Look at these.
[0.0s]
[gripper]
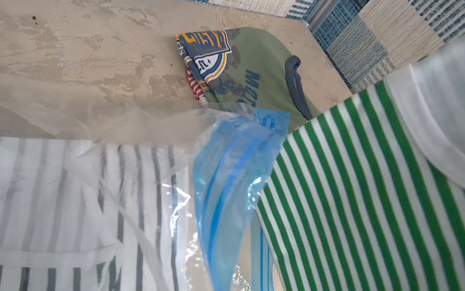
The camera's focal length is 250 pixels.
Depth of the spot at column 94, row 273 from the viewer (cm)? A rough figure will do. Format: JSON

{"result_cm": 20}

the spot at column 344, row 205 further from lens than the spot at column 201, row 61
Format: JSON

{"result": false}

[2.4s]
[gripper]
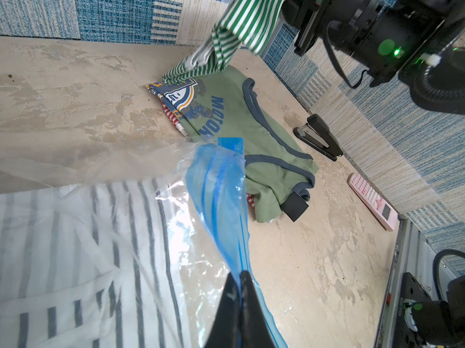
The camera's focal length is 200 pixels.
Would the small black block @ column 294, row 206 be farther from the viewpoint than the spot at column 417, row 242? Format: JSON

{"result": false}

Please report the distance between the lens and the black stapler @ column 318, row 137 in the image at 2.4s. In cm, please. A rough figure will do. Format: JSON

{"result_cm": 51}

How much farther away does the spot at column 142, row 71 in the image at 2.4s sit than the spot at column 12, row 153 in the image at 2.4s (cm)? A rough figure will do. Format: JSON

{"result_cm": 16}

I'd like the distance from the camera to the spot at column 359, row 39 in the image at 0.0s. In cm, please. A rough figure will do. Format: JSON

{"result_cm": 68}

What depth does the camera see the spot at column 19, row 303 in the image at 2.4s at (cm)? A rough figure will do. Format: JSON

{"result_cm": 17}

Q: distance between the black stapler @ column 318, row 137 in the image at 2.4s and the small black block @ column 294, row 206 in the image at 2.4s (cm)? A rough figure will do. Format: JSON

{"result_cm": 26}

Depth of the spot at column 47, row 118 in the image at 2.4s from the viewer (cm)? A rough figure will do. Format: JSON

{"result_cm": 27}

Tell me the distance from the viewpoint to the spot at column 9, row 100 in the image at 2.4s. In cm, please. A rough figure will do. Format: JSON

{"result_cm": 26}

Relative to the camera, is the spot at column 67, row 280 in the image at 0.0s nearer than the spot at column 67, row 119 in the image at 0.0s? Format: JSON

{"result": true}

